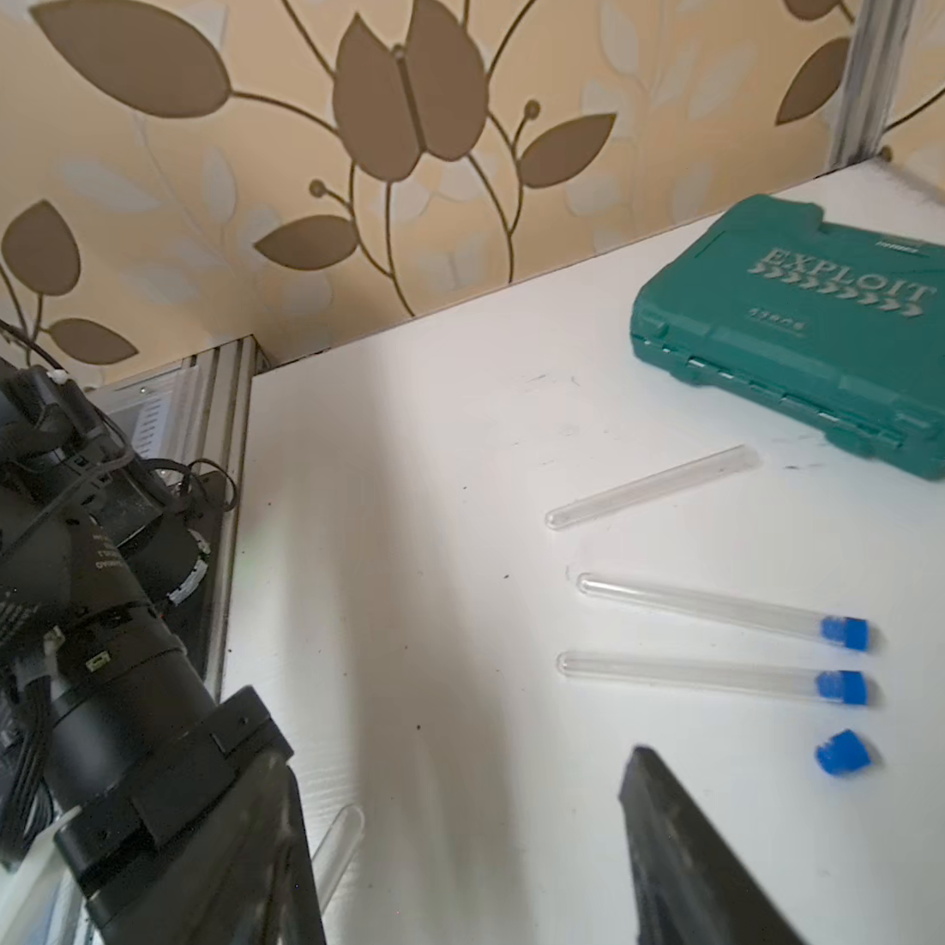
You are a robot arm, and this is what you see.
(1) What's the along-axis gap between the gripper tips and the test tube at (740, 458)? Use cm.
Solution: 31.1 cm.
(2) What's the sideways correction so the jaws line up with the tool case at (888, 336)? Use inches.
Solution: Right: 11.5 in.
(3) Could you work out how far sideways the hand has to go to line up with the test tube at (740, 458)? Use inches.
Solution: Right: 8.3 in.
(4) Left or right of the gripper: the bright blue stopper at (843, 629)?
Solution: Right.
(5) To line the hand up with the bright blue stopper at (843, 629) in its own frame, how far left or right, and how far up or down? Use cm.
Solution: Right: 22.2 cm, down: 13.6 cm.
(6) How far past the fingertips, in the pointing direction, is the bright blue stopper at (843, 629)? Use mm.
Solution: 188 mm.
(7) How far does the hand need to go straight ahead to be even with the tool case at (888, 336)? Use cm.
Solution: 31.6 cm.
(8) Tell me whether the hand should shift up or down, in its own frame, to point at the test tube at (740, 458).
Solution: Down.
